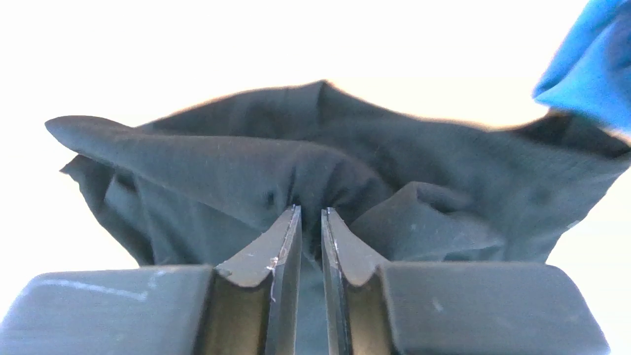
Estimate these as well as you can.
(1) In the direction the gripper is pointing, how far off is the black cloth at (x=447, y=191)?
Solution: 0.9 inches
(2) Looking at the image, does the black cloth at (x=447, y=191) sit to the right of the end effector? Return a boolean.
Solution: true
